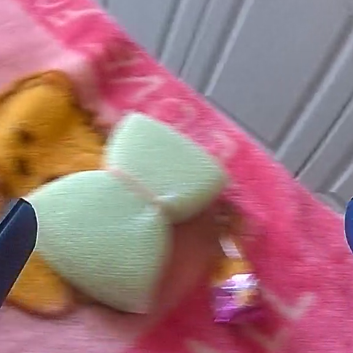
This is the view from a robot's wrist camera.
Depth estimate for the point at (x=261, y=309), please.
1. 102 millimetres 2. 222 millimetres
2
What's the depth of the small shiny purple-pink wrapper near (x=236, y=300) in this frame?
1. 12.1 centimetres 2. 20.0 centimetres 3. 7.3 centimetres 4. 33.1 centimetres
2
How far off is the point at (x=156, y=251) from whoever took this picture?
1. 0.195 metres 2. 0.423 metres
1
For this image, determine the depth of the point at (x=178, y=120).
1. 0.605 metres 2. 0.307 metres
2
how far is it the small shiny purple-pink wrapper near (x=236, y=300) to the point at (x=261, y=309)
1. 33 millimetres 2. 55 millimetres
1
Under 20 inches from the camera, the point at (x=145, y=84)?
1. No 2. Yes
2
